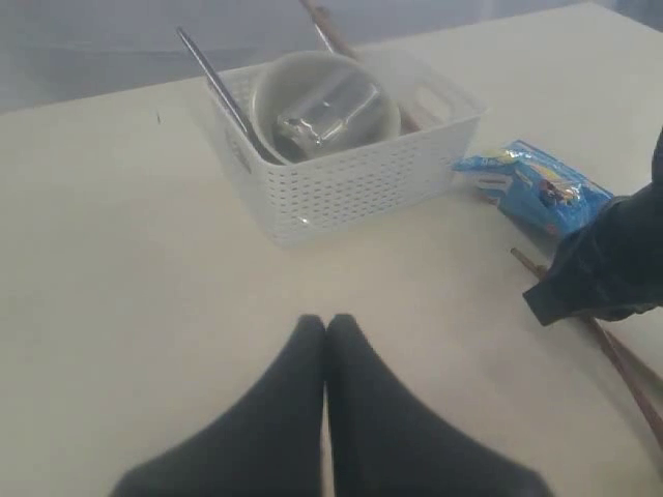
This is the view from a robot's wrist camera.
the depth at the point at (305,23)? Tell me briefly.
Along the camera's viewing axis, the point at (305,23) is 94.4 cm out.
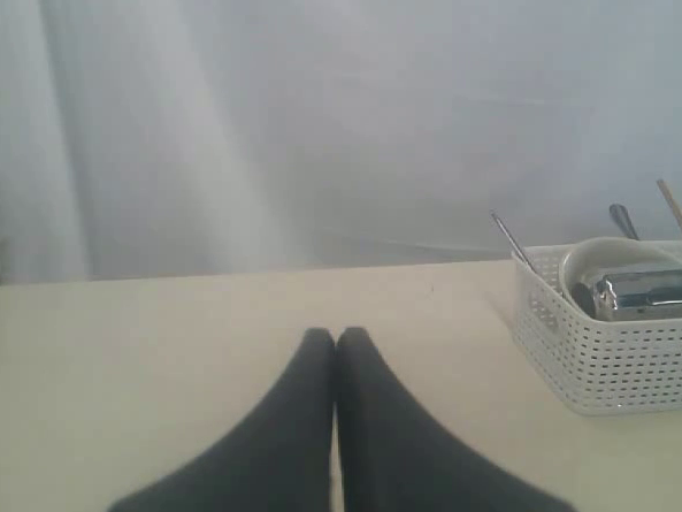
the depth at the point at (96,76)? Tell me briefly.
Along the camera's viewing axis, the point at (96,76) is 68.5 cm out.
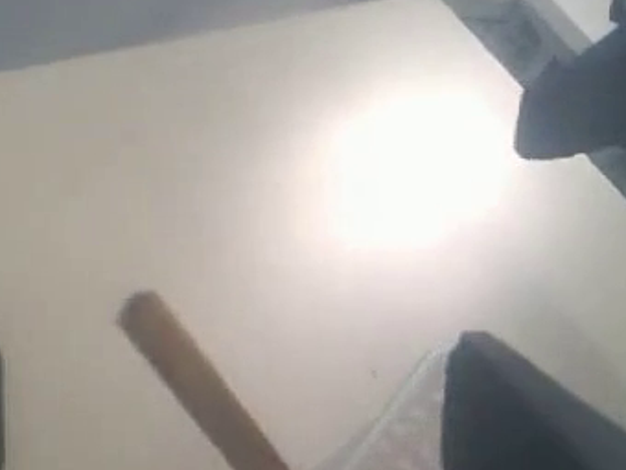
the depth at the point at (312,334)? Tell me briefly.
Along the camera's viewing axis, the point at (312,334) is 38.0 cm out.
